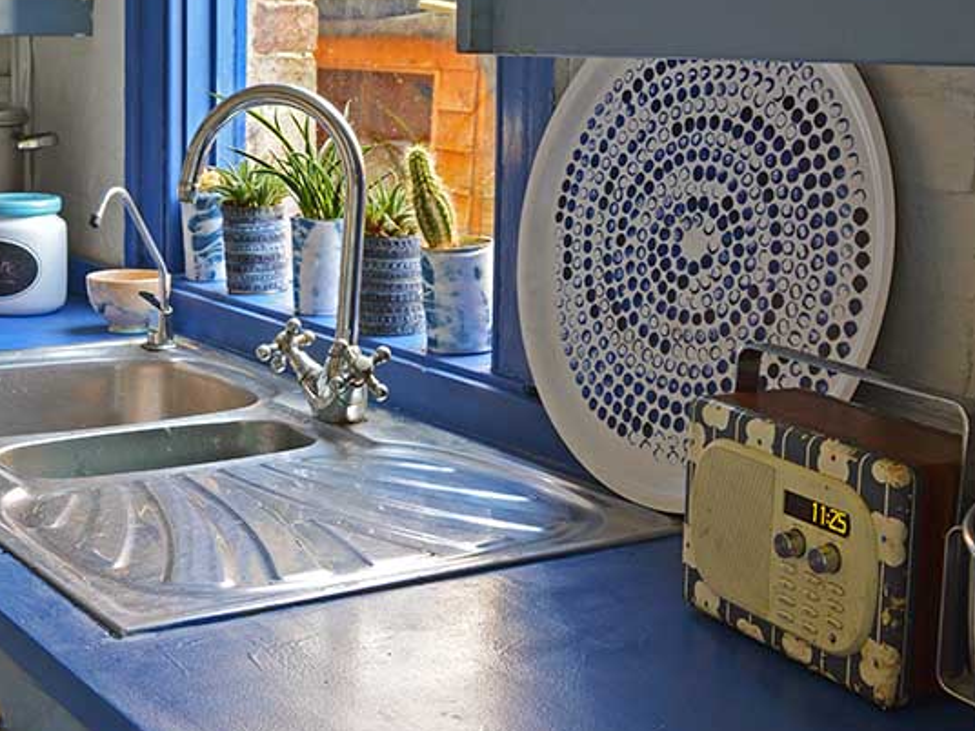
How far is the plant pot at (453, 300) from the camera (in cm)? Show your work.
Endpoints: (457, 245), (457, 358)
Actual size: about 11.9 cm
Apparent size = 358 - 245 = 113 px
Focal length: about 1770 px
Depth = focal length * actual size / apparent size = 1770 * 11.9 / 113 = 186.4 cm
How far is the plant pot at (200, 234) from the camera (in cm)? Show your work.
Endpoints: (199, 191), (205, 287)
Actual size: about 13.2 cm
Apparent size = sqrt((205 - 199)^2 + (287 - 191)^2) = 96 px
Depth = focal length * actual size / apparent size = 1770 * 13.2 / 96 = 243.4 cm
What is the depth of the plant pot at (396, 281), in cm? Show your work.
Endpoints: (393, 235), (393, 341)
Actual size: about 11.8 cm
Apparent size = 341 - 235 = 106 px
Depth = focal length * actual size / apparent size = 1770 * 11.8 / 106 = 197.0 cm
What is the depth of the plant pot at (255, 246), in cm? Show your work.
Endpoints: (255, 206), (255, 298)
Actual size: about 11.8 cm
Apparent size = 298 - 206 = 92 px
Depth = focal length * actual size / apparent size = 1770 * 11.8 / 92 = 227.0 cm
